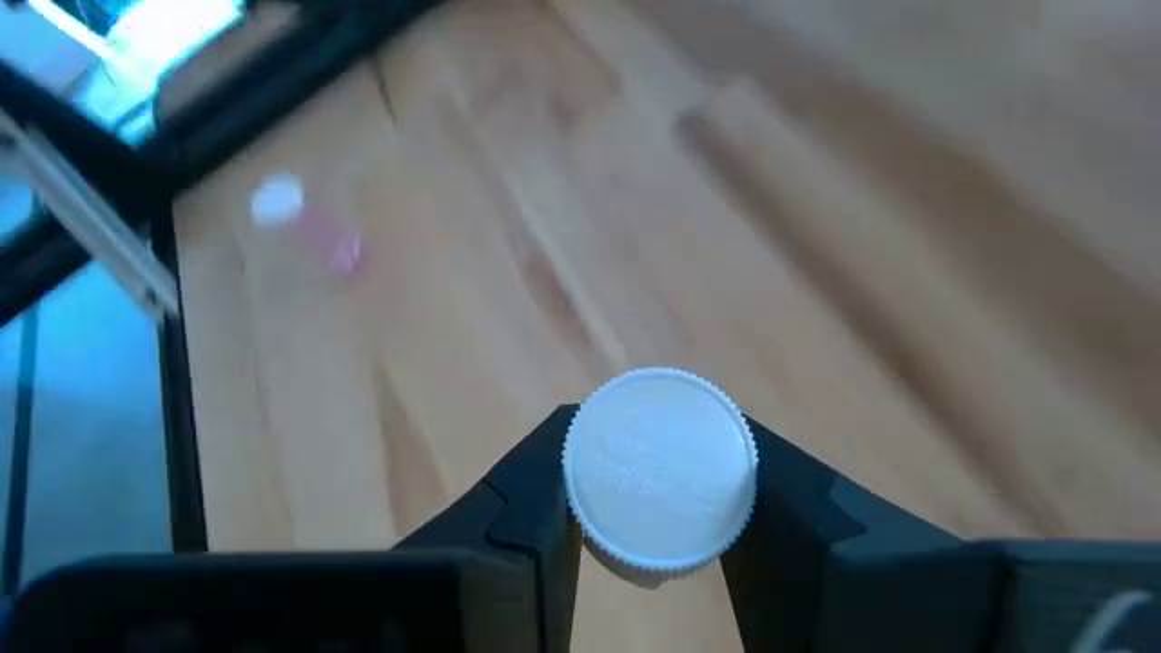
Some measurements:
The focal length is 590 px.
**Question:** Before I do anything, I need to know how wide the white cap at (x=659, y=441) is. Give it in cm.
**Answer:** About 2.6 cm

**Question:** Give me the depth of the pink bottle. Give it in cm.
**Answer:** About 35.8 cm

